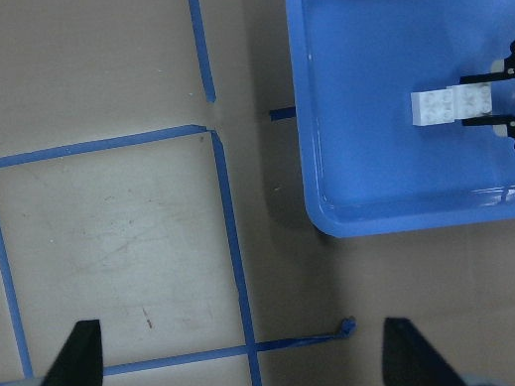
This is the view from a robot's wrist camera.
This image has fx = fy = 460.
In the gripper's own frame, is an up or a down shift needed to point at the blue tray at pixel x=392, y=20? up
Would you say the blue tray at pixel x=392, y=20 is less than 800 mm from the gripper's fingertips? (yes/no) yes
